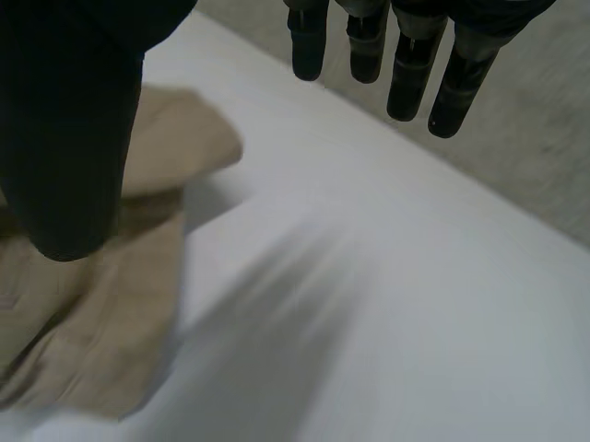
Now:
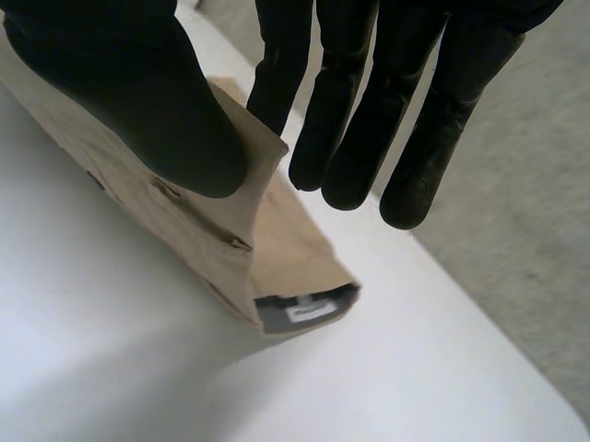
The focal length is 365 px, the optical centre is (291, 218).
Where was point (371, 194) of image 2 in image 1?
[368, 116]
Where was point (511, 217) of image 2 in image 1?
[514, 97]
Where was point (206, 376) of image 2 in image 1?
[268, 312]
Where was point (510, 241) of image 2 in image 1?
[518, 122]
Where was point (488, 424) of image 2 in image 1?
[536, 294]
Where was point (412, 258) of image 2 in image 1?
[425, 165]
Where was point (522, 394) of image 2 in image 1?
[561, 263]
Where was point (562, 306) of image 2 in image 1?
[583, 170]
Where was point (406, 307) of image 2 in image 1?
[432, 211]
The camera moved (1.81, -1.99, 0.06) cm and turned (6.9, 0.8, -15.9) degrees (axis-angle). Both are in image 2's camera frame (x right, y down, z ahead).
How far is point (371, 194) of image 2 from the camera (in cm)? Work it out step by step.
Same point in image 1: (368, 116)
Lens distortion: small
Corrected for the turn = (368, 116) rotated by (-6.9, -0.8, 15.9) degrees = (379, 185)
Shift in y = 185 - 194 = -9 px, too small to triangulate
Depth: about 74.7 cm
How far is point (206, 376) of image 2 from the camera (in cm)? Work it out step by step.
Same point in image 1: (268, 312)
Lens distortion: small
Corrected for the turn = (268, 312) rotated by (-6.9, -0.8, 15.9) degrees = (230, 349)
Shift in y = 349 - 376 = -27 px
Pixels from centre = 349 - 218 = 131 px
Depth = (focal length * move down - pixels from centre * move ahead) / shift = (365 * (-1.99) - 131 * 0.06) / (-27) = (-726.35 - 7.86) / (-27) = -734.21 / (-27) = 27.2 cm
